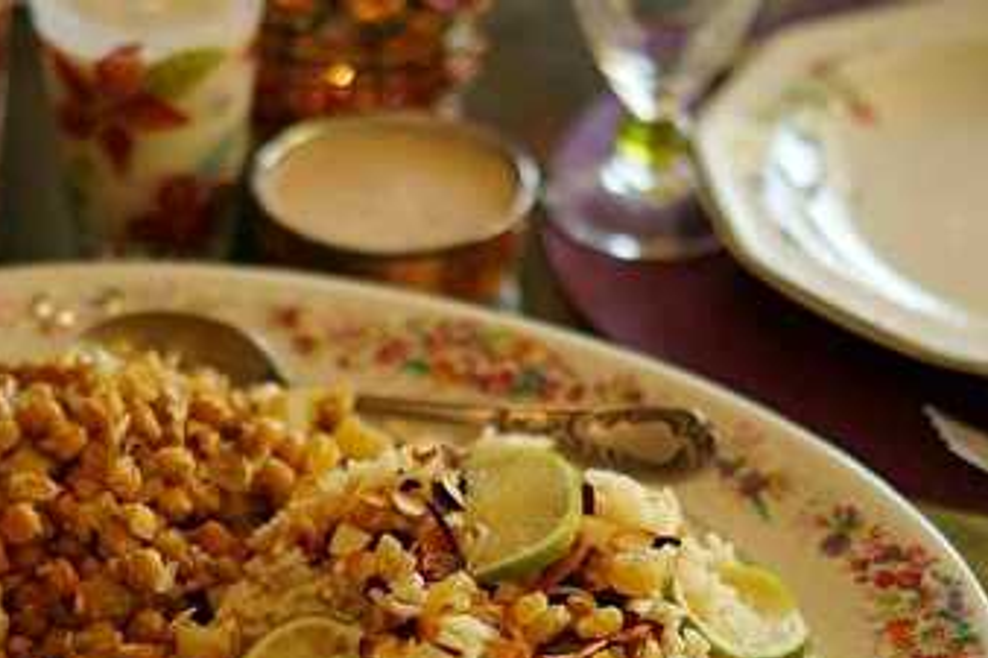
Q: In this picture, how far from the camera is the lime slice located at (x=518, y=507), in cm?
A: 90.6
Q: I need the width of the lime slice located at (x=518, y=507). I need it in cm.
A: 4.0
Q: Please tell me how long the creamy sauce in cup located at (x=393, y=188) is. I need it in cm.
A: 9.2
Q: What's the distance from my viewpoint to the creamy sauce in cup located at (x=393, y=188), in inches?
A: 44.0
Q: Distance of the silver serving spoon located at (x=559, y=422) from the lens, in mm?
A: 995
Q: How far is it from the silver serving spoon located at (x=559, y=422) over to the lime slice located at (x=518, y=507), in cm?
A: 9.5
